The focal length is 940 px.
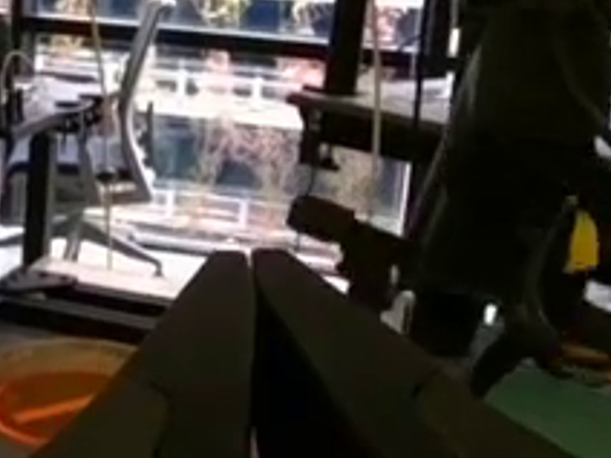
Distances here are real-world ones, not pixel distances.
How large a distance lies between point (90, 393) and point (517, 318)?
33.4 centimetres

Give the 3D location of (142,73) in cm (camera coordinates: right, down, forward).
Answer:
(-58.1, -55.2, 324.1)

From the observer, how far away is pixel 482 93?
441 mm

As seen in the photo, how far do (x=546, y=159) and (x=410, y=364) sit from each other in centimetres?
36.9

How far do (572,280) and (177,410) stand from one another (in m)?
0.434

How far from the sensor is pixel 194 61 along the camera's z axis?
3.223m

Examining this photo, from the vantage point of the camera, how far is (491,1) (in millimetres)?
484

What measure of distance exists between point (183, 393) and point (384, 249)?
424 mm

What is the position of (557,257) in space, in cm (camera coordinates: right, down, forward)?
(11.2, 1.2, 45.0)

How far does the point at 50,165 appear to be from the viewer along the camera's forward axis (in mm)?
2531

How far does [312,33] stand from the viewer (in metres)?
3.158

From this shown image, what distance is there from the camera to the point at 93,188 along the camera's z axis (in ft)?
9.359

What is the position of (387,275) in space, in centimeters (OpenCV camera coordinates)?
(4.0, 2.2, 49.6)

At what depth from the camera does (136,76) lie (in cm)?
315.0

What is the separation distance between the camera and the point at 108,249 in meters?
2.793

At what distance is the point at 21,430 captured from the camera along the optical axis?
2.003 feet
